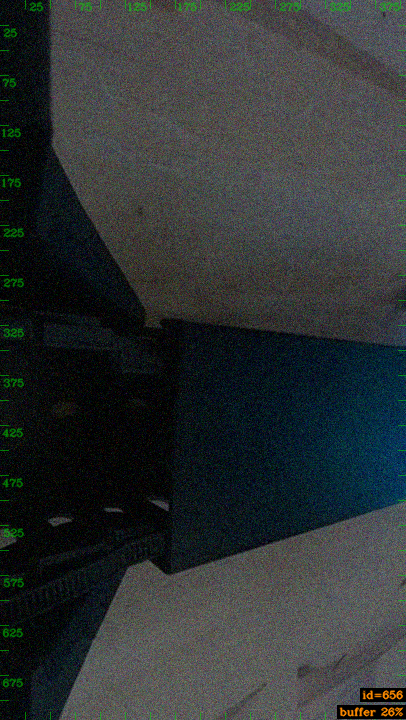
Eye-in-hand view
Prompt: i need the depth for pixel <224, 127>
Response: Its depth is about 5.5 in.

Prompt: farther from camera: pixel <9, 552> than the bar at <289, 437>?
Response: no

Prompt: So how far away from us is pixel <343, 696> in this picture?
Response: Pixel <343, 696> sits about 8.7 in away.

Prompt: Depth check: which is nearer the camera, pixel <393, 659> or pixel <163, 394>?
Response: Pixel <163, 394> is in front.

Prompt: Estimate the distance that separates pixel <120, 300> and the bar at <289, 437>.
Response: 2.1 in

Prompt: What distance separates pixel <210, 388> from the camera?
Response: Pixel <210, 388> sits about 3.5 in away.

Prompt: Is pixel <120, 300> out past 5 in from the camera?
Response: no

